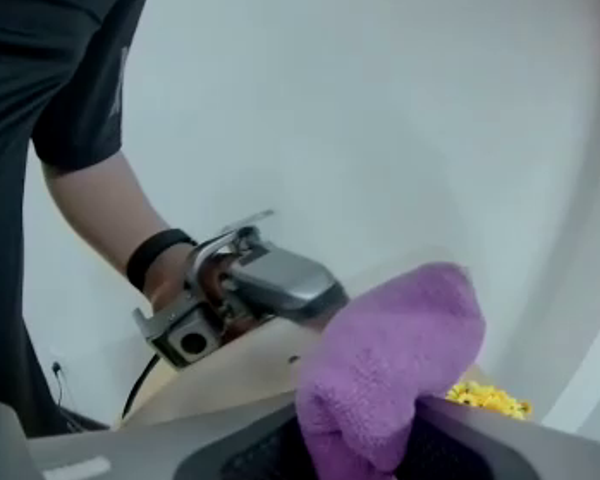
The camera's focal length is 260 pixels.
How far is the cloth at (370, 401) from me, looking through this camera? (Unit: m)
About 0.068 meters from the camera.

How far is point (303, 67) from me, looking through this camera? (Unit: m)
About 0.635 meters from the camera.

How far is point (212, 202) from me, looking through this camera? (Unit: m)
About 0.706 meters from the camera.

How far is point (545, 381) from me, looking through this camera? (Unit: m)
About 0.647 meters from the camera.

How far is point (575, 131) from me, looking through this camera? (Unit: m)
About 0.613 meters from the camera.

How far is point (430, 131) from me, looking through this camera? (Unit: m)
About 0.653 meters from the camera.

